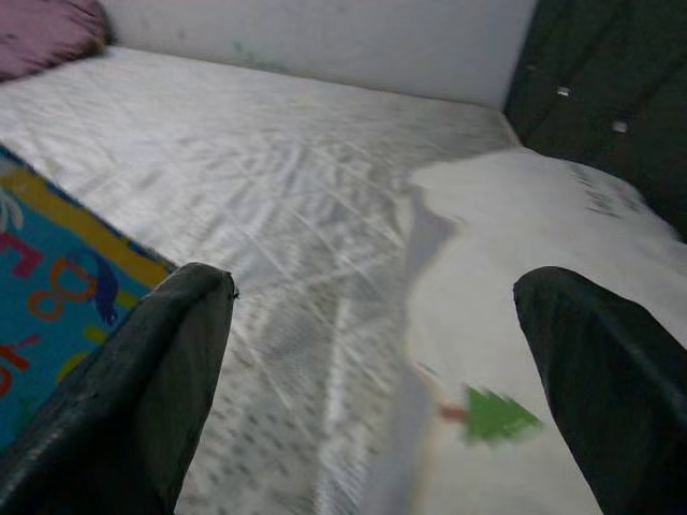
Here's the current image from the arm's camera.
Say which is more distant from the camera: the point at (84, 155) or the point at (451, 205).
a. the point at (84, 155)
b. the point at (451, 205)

a

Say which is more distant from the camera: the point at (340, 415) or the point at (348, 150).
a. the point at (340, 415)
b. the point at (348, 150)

b

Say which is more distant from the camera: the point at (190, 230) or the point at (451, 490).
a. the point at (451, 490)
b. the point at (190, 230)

b

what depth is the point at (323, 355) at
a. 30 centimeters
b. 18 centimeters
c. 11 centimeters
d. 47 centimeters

d

